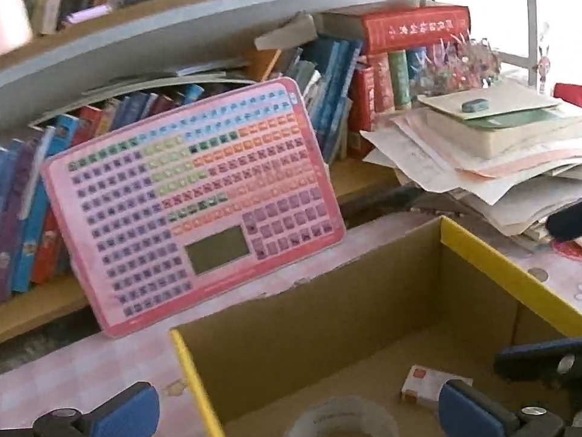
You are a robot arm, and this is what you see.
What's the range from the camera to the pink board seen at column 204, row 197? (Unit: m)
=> 0.492 meters
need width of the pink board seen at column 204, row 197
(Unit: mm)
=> 215 millimeters
